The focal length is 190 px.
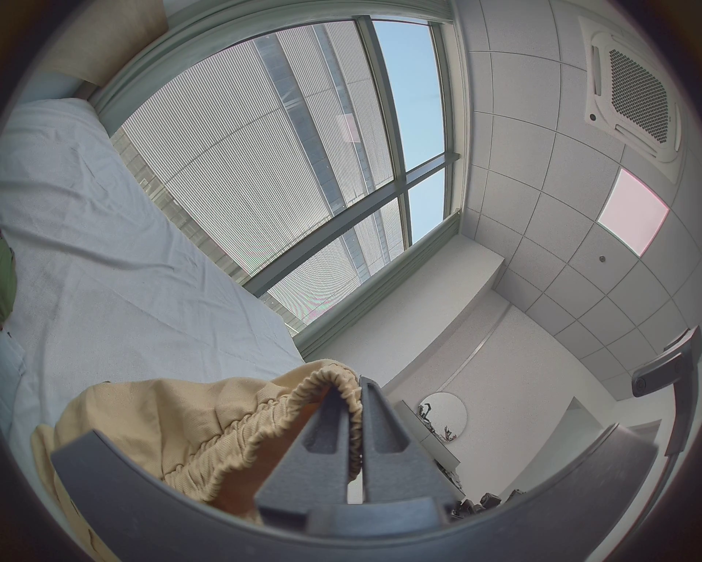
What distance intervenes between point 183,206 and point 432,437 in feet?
9.419

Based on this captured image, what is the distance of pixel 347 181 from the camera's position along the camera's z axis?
1.420 meters

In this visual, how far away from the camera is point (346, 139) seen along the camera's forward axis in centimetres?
120.2

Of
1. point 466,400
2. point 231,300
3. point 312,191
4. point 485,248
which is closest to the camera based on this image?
point 231,300

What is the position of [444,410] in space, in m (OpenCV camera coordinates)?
(1.207, 1.670, 2.002)

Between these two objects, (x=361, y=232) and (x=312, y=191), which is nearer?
(x=312, y=191)

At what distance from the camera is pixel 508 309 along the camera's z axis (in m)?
2.507

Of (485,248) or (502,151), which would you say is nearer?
(502,151)

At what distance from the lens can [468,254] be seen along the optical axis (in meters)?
2.395

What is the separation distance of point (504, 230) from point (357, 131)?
2.093 meters

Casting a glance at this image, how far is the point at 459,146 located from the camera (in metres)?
1.754

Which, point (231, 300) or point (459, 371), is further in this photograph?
point (459, 371)

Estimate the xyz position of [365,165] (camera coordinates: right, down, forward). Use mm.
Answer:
(120, -959, 1423)

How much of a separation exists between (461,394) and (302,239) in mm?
2709

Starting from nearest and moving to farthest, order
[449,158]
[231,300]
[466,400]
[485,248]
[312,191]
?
[231,300] < [312,191] < [449,158] < [466,400] < [485,248]

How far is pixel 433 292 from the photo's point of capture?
7.268 feet

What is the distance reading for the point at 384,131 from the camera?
132.3 centimetres

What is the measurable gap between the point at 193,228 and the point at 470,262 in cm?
294.4

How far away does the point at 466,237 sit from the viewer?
2.563m

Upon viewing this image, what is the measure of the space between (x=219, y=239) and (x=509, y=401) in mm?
3619

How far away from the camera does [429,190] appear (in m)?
2.014

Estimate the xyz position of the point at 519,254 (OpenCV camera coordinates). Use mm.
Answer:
(2183, -347, 1932)

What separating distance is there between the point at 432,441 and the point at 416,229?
2.469 metres
